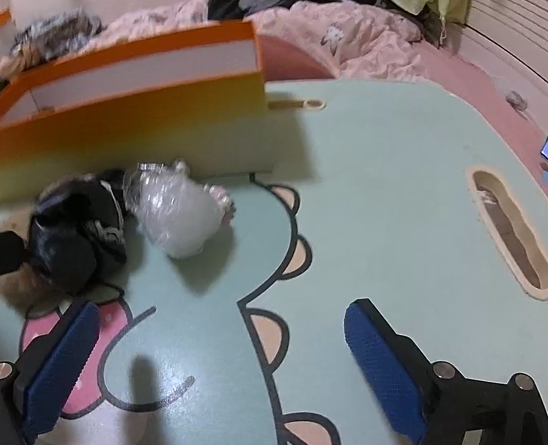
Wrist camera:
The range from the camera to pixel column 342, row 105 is 255 mm.
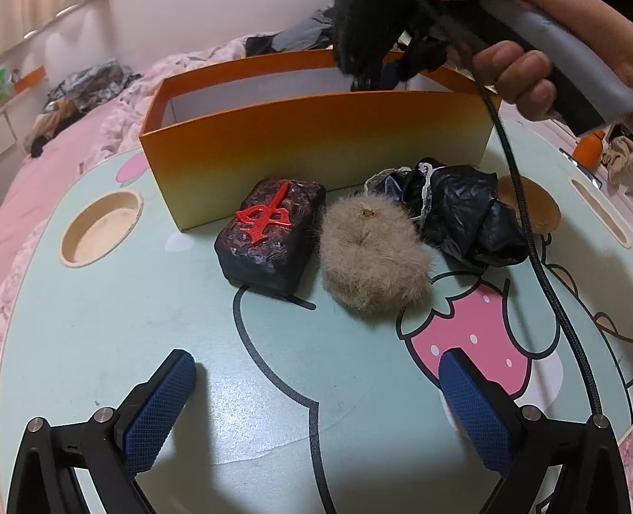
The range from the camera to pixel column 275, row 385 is 106 mm.
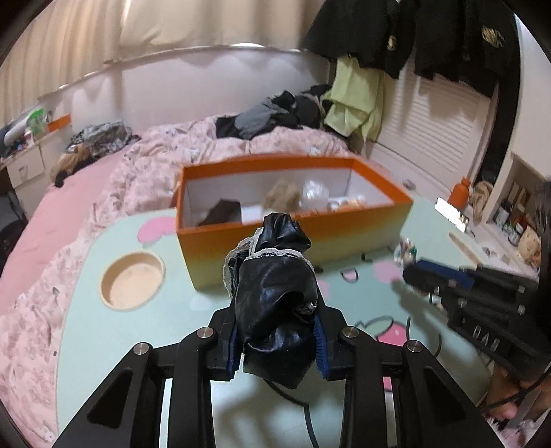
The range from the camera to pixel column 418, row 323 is 154 mm.
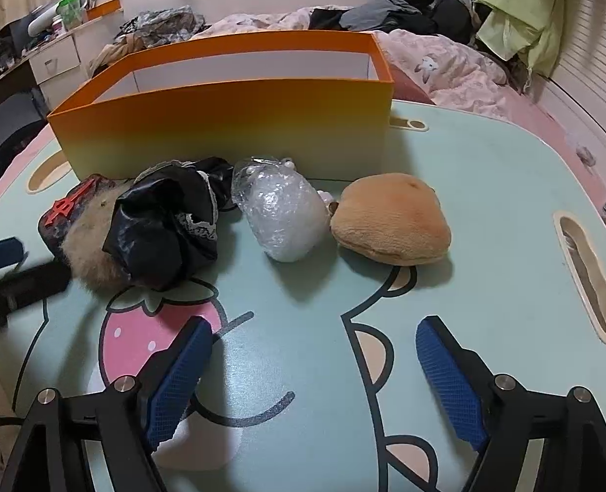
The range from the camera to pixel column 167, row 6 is 1031 mm.
